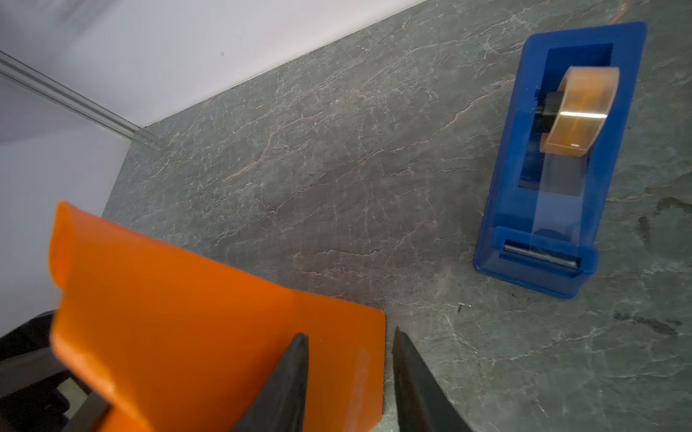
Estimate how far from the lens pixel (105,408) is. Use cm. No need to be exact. About 12 cm
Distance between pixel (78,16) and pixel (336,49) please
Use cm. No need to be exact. About 44 cm
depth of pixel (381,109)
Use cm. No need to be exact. About 29 cm
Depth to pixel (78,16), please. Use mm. About 399 mm
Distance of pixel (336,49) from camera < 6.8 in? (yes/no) No
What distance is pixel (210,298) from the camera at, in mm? About 80 mm
